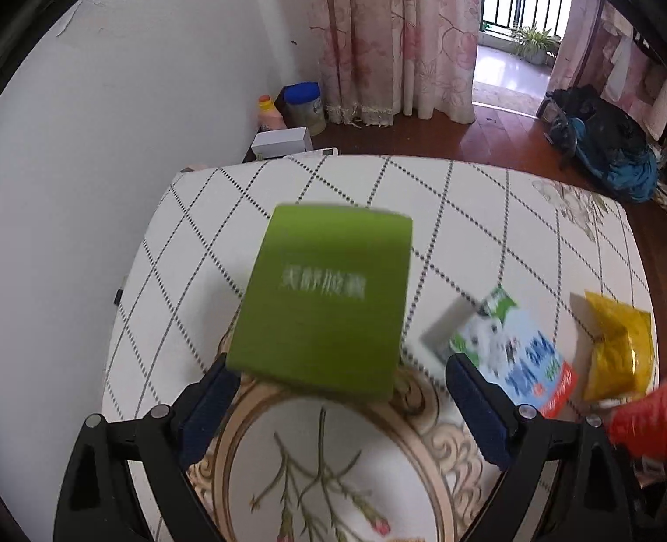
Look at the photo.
**Question:** Depth ordering question: the table at (492, 192) in front of the carton at (514, 354) relative to the camera?
**Answer:** No.

**Question:** Range to the point at (160, 157) (mm)? Roughly is fine. Leave out the unit.
**Answer:** 437

**Question:** Distance of the box at (326, 301) from the lens (mm)? Roughly is fine. Leave out the unit.
**Answer:** 93

**Question:** The box at (326, 301) and the carton at (514, 354): distance (mm)? Roughly is fine. Leave out the unit.
**Answer:** 114

